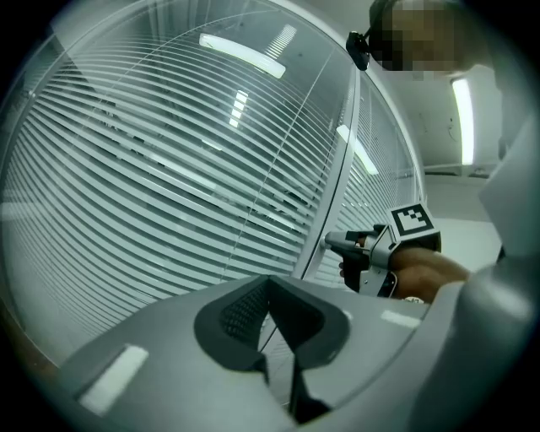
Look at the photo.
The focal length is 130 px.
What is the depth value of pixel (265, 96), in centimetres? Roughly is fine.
Approximately 23 centimetres.
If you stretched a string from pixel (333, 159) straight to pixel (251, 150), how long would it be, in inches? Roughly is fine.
They're about 9 inches apart.
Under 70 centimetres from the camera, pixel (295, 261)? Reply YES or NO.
YES
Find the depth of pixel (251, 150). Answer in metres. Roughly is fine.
I'd say 0.23 metres.
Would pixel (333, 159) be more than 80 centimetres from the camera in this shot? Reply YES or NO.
NO
